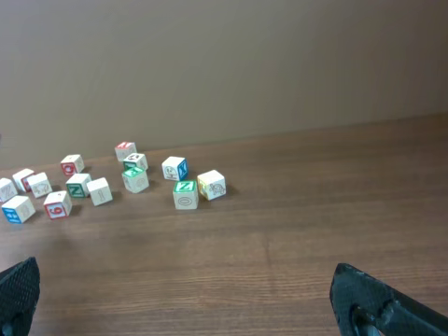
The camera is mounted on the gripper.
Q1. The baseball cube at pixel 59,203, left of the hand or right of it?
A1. left

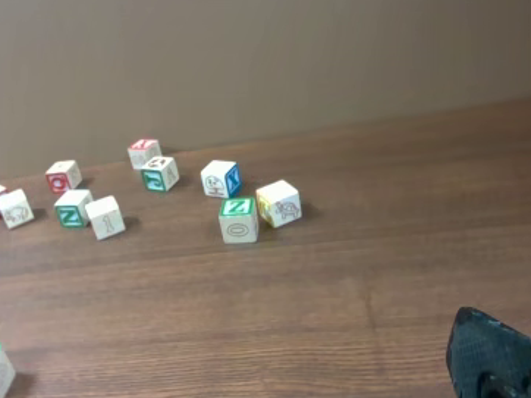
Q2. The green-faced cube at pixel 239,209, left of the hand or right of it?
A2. right

